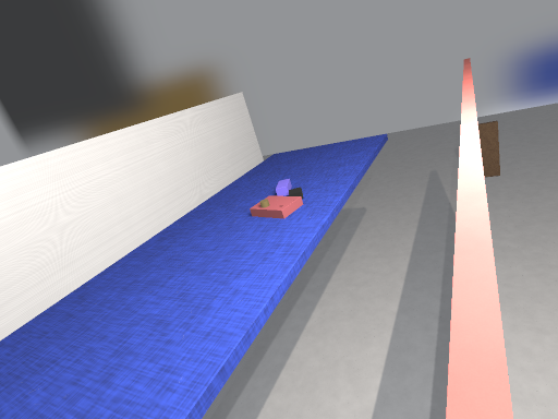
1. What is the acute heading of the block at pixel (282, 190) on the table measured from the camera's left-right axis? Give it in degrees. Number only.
82
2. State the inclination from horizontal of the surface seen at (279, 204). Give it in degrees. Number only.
1
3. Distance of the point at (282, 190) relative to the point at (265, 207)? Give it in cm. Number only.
14.7
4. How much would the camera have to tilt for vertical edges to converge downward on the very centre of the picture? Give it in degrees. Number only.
70
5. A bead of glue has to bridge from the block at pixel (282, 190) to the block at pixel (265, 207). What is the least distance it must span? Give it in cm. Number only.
4.4
